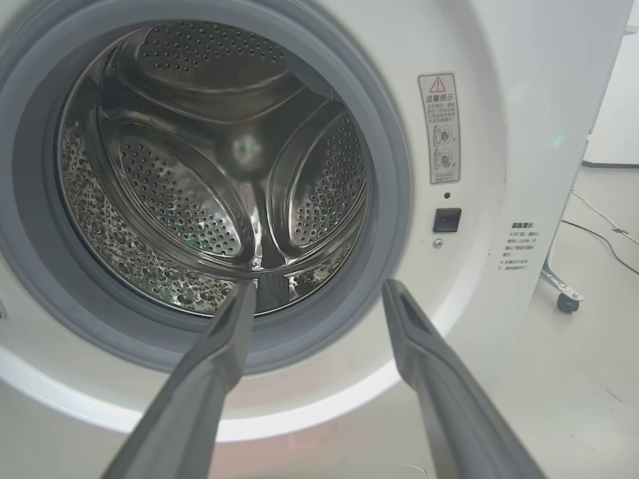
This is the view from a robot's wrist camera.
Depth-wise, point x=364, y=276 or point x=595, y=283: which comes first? point x=364, y=276
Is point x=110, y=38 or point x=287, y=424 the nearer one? point x=110, y=38
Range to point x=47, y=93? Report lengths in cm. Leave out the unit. 22.9
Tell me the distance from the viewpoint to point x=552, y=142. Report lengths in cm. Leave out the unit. 21.9
